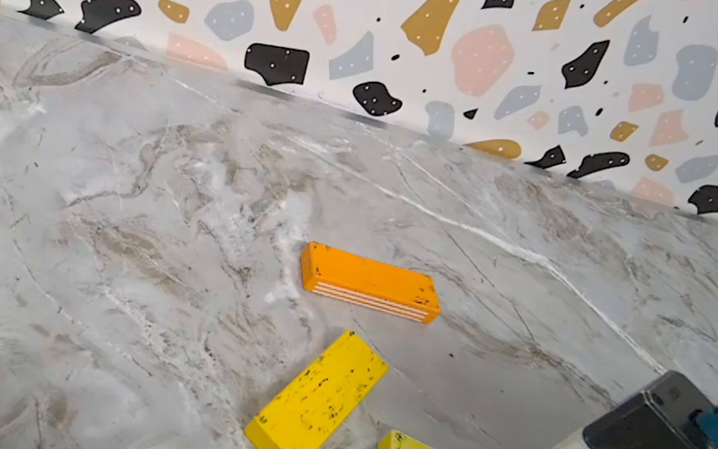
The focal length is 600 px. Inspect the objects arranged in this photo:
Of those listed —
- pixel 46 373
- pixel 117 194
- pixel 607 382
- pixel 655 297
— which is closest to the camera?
pixel 46 373

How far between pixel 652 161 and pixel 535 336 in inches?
12.76

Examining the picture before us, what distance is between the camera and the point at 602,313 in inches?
20.14

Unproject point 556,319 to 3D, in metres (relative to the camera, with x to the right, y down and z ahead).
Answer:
(0.127, 0.064, 0.475)

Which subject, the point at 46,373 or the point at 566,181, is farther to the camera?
the point at 566,181

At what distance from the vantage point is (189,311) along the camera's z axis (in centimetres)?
31.1

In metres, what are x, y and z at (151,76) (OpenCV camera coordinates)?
(-0.155, -0.104, 0.431)

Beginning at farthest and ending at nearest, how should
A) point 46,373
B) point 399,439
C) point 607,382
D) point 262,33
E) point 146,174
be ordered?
1. point 262,33
2. point 607,382
3. point 146,174
4. point 399,439
5. point 46,373

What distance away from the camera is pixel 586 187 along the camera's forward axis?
25.31 inches

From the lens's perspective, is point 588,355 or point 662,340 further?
point 662,340

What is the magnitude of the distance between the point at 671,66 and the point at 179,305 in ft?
1.635

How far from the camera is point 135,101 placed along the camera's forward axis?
1.322 ft

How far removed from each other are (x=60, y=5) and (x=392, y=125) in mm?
294

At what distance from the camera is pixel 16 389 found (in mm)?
231

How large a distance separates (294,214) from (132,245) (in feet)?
0.404

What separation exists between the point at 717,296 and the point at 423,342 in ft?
1.101

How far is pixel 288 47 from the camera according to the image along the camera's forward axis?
0.519 m

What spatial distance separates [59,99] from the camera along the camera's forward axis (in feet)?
1.198

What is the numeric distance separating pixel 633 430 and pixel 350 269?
19.2 centimetres

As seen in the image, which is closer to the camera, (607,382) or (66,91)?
(66,91)

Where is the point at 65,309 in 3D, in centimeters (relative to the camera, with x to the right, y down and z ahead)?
(-14.5, 4.0, 27.0)

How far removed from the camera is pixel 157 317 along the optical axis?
29.7 cm

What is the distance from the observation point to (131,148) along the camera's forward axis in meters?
0.371
